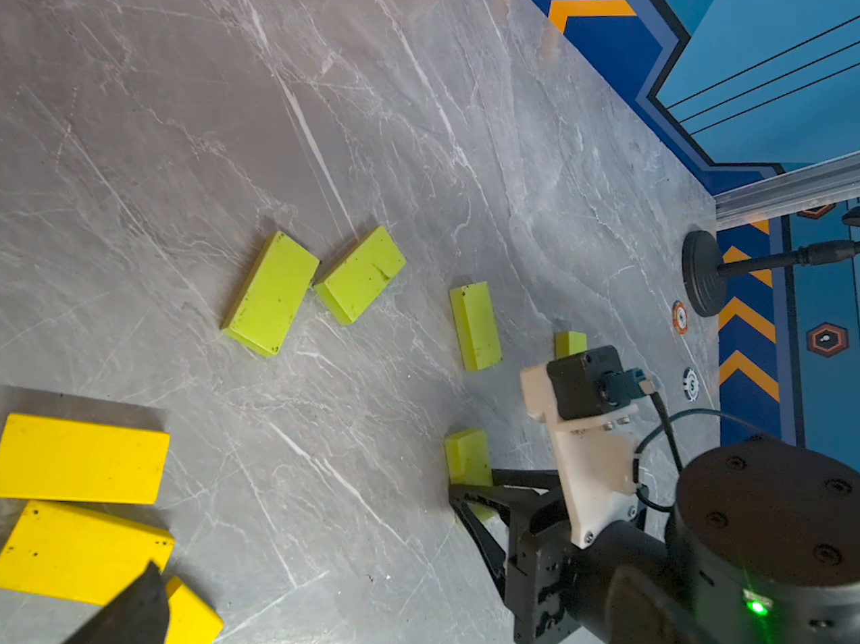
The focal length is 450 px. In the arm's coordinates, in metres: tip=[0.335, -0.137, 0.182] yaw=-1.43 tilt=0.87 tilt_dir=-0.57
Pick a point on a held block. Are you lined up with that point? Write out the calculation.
Held block: at (468, 456)
Going straight down, the gripper lands at: (188, 488)
Error right in the image ≈ 0.181 m
Error up in the image ≈ 0.006 m
Image right, in the arm's axes = (cos(yaw), sin(yaw)) = (cos(-1.43), sin(-1.43)) = (0.140, -0.990)
Image up, in the arm's axes = (-sin(yaw), cos(yaw)) = (0.990, 0.140)
Move = error right × image right + error up × image up = 0.181 × (0.140, -0.990) + 0.006 × (0.990, 0.140) = (0.031, -0.178) m
New position = tip + move = (0.335, -0.137) + (0.031, -0.178) = (0.366, -0.315) m
Distance to move = √(0.031² + (-0.178)²) = 0.181 m
Lined up (within 0.02 m)? 0.181 ≥ 0.02, so no
